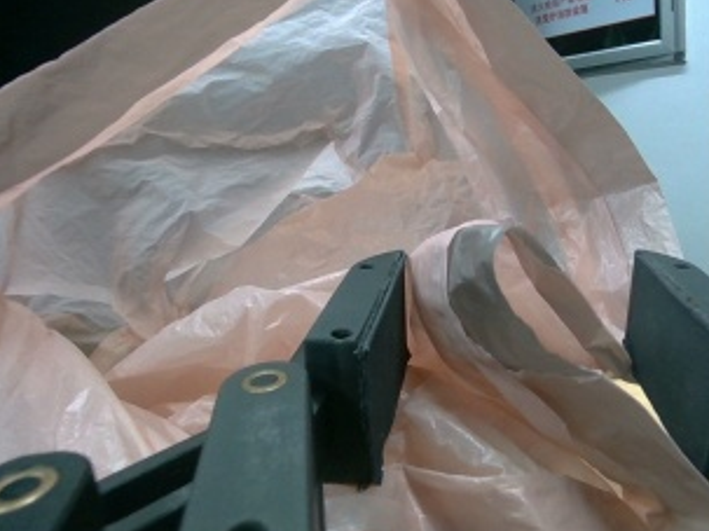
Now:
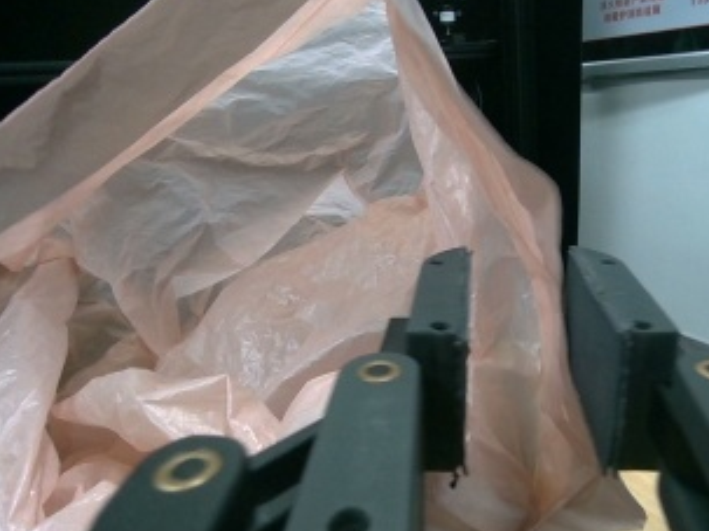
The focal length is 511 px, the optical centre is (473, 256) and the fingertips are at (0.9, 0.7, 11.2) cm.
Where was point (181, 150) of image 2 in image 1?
[170, 145]
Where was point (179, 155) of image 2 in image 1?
[168, 150]
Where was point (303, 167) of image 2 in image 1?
[296, 144]
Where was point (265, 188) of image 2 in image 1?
[259, 169]
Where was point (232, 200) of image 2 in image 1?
[222, 185]
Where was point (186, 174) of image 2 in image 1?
[173, 167]
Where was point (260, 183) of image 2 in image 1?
[254, 165]
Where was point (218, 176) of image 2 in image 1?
[211, 165]
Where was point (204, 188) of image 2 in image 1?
[193, 178]
